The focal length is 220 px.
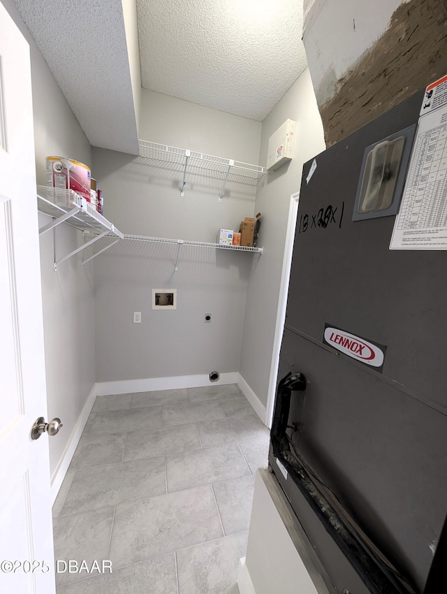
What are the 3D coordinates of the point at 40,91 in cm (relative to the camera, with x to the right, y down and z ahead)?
(-87, -98, 106)

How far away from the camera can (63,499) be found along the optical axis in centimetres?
137

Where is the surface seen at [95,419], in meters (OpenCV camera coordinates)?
(-1.17, 1.12, 2.03)

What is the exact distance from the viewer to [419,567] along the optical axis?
0.36m

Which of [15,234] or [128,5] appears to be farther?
[128,5]

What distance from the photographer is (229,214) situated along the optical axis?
7.84 ft

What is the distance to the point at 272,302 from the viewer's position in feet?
6.86

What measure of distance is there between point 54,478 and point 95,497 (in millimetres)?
275

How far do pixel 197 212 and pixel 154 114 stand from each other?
91 centimetres

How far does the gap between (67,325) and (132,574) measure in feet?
4.56

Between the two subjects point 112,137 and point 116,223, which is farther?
point 116,223

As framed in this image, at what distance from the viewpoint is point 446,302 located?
34 centimetres

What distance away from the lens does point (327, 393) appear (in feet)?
1.85

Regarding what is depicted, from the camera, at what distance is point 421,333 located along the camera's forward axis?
1.23ft

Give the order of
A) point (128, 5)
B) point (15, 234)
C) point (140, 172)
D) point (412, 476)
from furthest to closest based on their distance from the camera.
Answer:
point (140, 172), point (128, 5), point (15, 234), point (412, 476)

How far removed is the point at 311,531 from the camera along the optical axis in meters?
0.59

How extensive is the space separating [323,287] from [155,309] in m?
2.04

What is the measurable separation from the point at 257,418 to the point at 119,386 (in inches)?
58.7

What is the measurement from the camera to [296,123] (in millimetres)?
1759

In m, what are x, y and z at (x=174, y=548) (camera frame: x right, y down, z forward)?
(-0.26, 1.33, 1.18)

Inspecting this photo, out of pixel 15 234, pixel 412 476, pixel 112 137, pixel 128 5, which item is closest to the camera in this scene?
pixel 412 476

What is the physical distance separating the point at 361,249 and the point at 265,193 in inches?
77.6

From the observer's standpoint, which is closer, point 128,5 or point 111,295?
point 128,5
